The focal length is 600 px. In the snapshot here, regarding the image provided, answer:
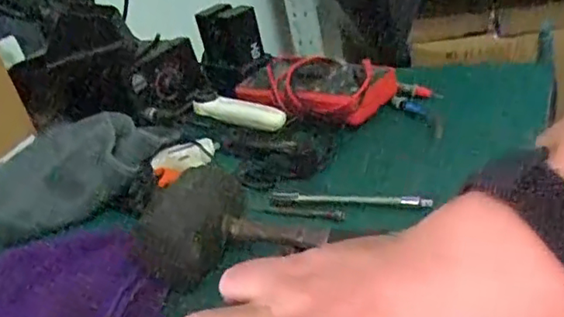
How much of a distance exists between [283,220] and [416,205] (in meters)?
0.115

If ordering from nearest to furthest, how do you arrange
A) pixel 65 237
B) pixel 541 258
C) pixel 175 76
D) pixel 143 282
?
pixel 541 258 < pixel 143 282 < pixel 65 237 < pixel 175 76

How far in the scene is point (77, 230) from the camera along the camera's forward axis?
54.6cm

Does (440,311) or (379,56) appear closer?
(440,311)

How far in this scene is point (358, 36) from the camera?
6.068 feet

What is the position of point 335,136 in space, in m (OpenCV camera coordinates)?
(0.056, -0.023, 0.624)

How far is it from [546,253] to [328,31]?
170.9cm

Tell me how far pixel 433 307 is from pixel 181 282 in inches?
11.21

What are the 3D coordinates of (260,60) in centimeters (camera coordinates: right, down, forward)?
(-2.8, -12.6, 77.6)

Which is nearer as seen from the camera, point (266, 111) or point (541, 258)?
point (541, 258)

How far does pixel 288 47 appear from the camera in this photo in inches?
67.26

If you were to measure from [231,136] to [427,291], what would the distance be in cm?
46.8

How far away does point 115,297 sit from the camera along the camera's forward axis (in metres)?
0.452

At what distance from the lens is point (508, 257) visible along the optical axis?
0.646ft

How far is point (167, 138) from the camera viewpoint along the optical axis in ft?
2.228

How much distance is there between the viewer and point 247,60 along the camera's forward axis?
77.3 cm

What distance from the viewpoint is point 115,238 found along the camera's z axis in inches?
20.19

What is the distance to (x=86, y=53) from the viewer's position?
70.2 cm

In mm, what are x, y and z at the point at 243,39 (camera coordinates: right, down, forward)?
(-48, -149, 756)

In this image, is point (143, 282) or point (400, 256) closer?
point (400, 256)

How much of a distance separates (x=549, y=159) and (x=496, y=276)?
1.76 inches

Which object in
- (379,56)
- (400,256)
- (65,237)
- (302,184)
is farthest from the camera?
(379,56)

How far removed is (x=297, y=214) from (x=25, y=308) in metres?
0.230
